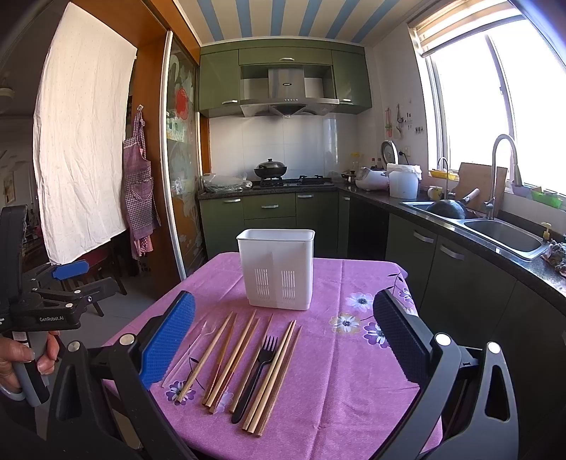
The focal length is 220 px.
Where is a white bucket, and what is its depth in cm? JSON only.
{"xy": [276, 257], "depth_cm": 39.5}
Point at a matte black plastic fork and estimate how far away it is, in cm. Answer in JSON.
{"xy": [266, 355], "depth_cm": 31.3}
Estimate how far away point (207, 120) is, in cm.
207.7
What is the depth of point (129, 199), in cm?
115.0
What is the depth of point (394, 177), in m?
1.221
